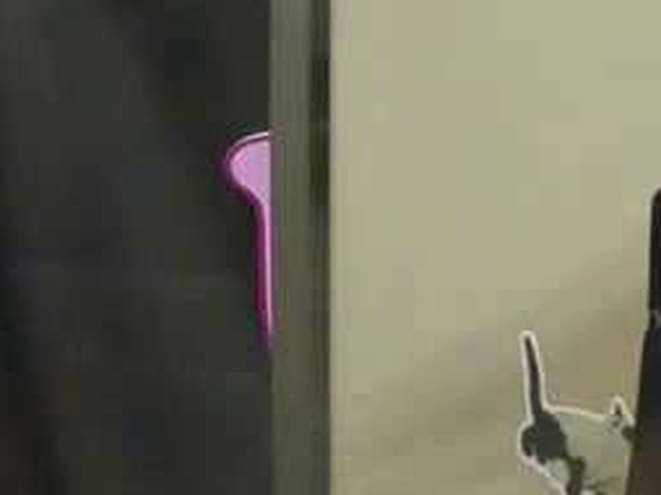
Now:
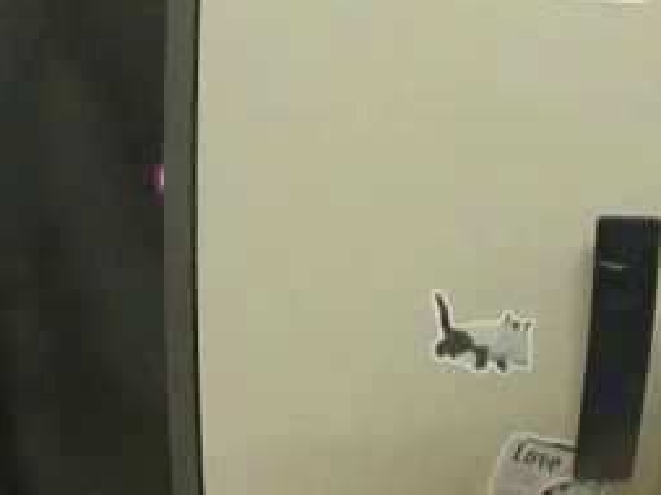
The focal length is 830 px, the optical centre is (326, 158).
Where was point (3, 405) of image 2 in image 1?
[47, 431]
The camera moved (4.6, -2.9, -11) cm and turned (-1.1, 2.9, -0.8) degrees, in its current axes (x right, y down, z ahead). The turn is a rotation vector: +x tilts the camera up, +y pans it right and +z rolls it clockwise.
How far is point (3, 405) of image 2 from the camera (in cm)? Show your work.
In image 1: (47, 431)
Lens distortion: too large to triangulate
Depth ≈ 79.5 cm
